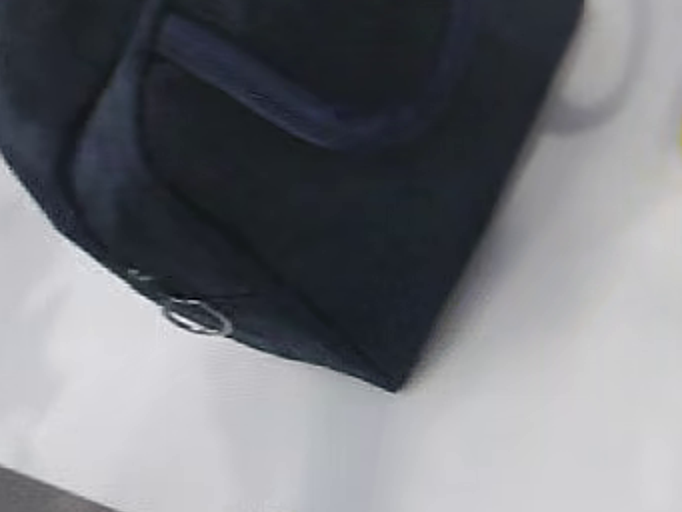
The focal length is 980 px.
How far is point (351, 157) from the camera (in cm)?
38.8
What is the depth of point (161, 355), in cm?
56.5
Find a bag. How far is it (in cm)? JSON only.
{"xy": [303, 135], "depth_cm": 37.1}
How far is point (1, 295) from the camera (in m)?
0.680
